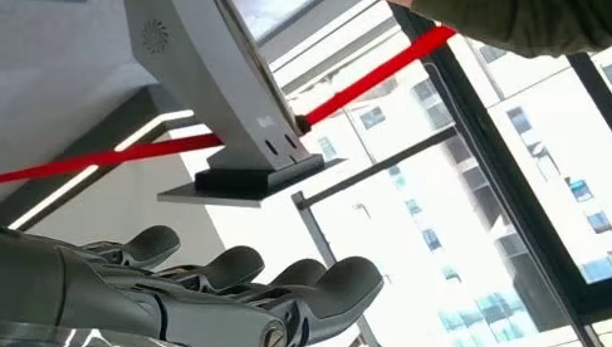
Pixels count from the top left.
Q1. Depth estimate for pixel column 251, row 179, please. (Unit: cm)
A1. 129 centimeters

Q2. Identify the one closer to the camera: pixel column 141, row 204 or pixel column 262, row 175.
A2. pixel column 262, row 175

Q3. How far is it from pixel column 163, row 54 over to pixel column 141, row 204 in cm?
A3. 212 centimeters

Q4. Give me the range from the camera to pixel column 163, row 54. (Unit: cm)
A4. 132 centimeters

